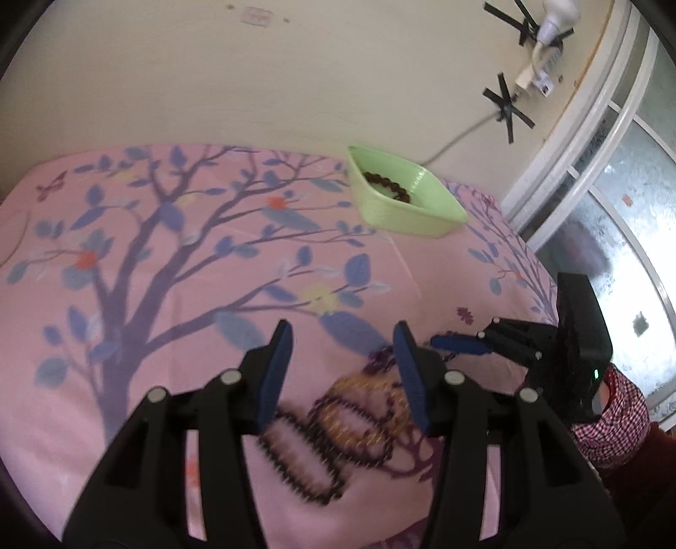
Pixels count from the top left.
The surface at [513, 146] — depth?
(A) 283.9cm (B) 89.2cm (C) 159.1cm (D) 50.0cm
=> D
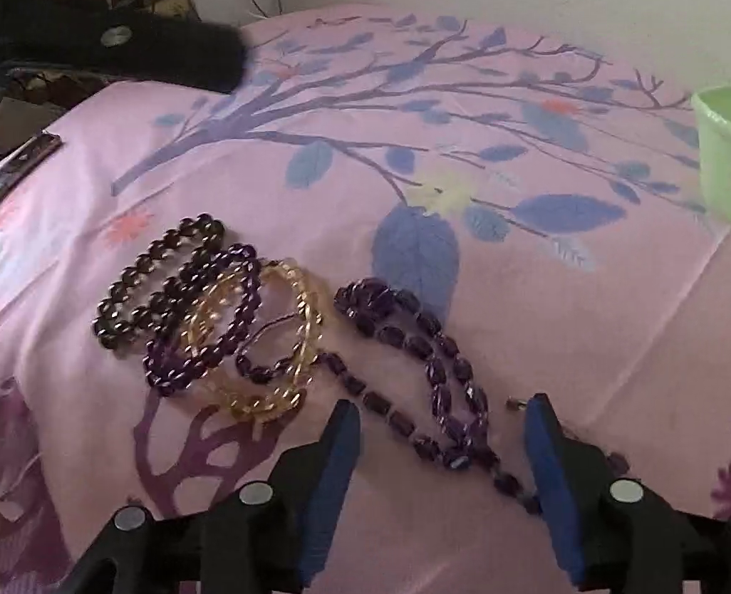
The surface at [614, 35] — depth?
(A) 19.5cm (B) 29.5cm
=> B
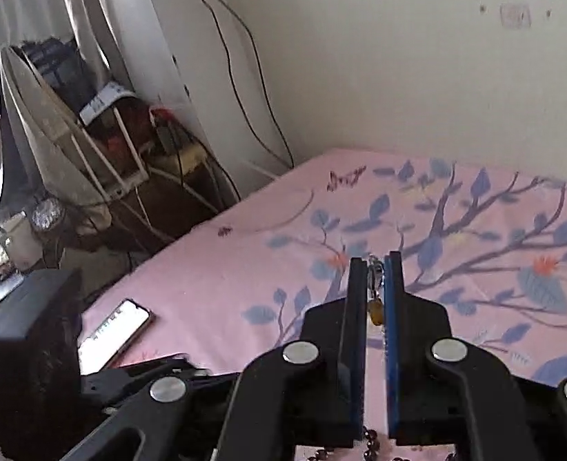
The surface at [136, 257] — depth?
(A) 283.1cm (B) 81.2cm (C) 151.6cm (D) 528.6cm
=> B
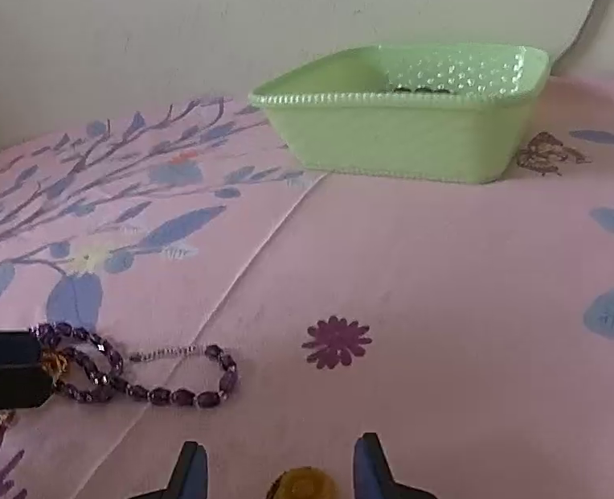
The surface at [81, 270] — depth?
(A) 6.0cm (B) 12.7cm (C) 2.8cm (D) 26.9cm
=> D
